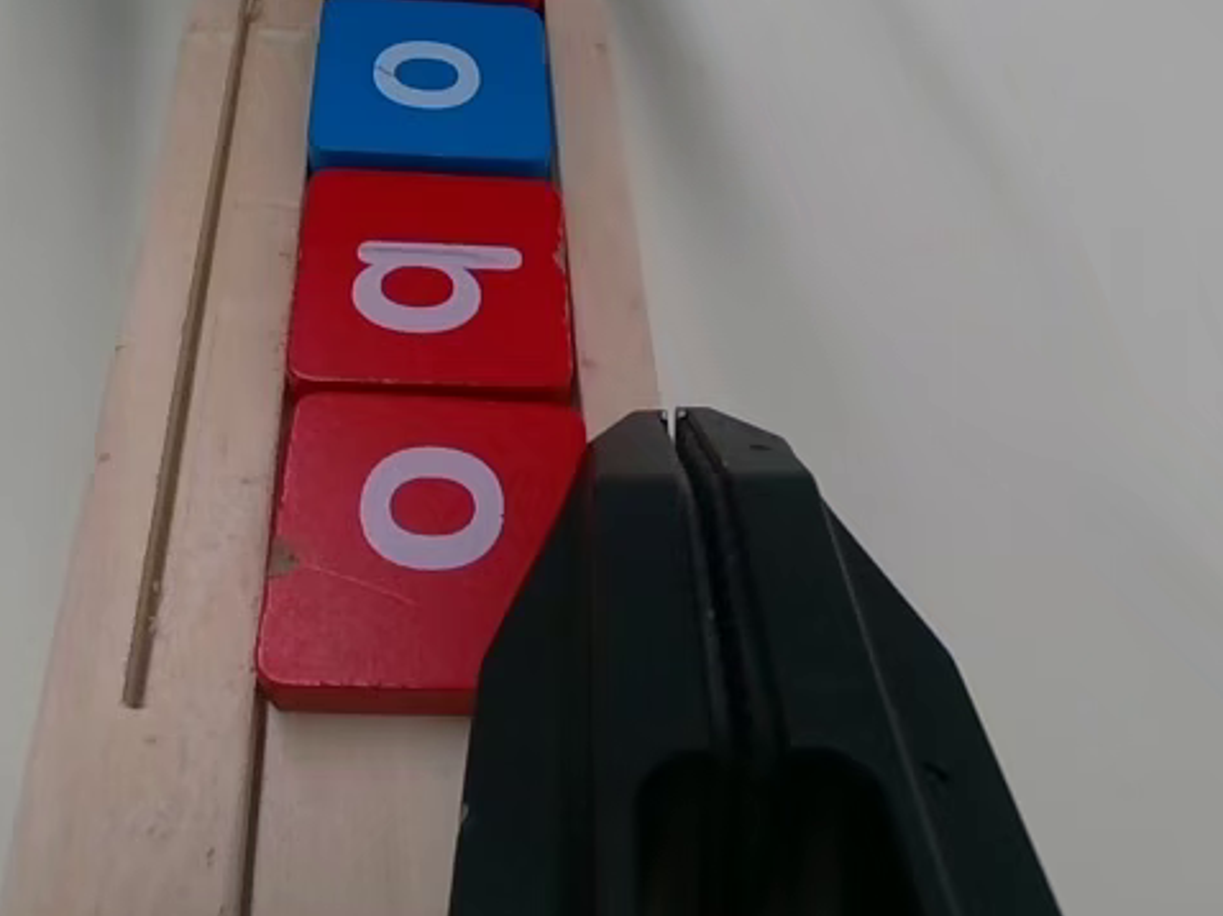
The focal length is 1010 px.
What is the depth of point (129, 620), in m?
0.095
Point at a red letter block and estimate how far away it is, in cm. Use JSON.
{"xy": [418, 502], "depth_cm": 10.4}
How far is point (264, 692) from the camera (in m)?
0.093
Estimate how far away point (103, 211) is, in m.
0.129
